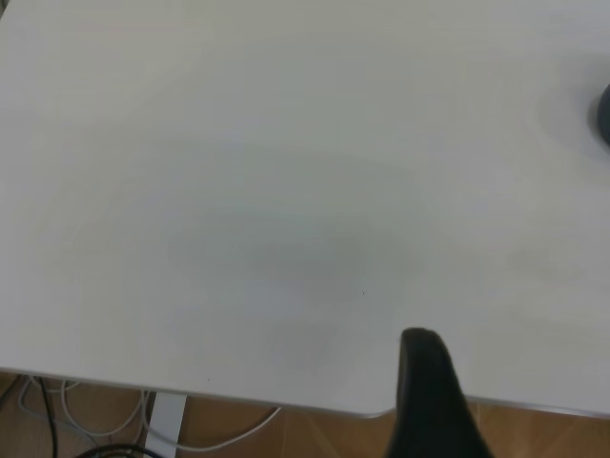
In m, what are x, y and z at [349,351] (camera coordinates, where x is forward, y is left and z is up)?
(0.427, -0.028, -0.085)

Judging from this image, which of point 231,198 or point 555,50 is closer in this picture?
point 231,198

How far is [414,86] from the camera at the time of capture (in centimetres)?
53.7

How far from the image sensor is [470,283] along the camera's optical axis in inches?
18.09

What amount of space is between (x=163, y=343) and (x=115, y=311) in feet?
0.14

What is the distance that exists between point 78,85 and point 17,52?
0.210 ft

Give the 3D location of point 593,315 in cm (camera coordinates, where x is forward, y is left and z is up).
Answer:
(45.9, -22.0, -6.2)

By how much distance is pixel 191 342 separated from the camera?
41.8 centimetres

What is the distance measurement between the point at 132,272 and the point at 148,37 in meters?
0.23

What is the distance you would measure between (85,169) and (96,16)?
15.9cm

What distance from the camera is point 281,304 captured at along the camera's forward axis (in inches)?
17.17

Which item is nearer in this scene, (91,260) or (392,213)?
(91,260)

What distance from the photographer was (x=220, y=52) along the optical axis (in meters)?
0.53

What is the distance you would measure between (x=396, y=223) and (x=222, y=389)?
18.8 centimetres

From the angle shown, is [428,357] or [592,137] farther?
[592,137]

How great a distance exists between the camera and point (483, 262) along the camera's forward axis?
469 mm

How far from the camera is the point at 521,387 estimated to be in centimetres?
42.9

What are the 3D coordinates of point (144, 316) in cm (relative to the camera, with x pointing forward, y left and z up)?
(42.2, 12.0, -5.8)

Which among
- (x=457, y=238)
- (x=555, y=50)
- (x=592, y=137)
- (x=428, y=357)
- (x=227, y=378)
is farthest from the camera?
(x=555, y=50)

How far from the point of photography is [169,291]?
431 mm

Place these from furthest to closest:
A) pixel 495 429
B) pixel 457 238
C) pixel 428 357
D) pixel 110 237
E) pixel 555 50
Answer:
pixel 495 429 > pixel 555 50 > pixel 457 238 > pixel 110 237 > pixel 428 357

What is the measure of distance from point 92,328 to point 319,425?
0.55 metres

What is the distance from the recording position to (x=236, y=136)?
494 millimetres
